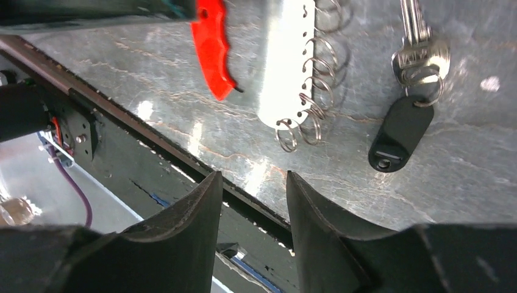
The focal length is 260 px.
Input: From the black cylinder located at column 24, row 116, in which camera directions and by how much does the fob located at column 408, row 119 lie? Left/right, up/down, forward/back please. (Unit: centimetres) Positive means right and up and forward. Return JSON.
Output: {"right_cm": 35.6, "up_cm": -2.1, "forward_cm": -16.5}
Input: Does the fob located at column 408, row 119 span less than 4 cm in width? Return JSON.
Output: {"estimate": true}
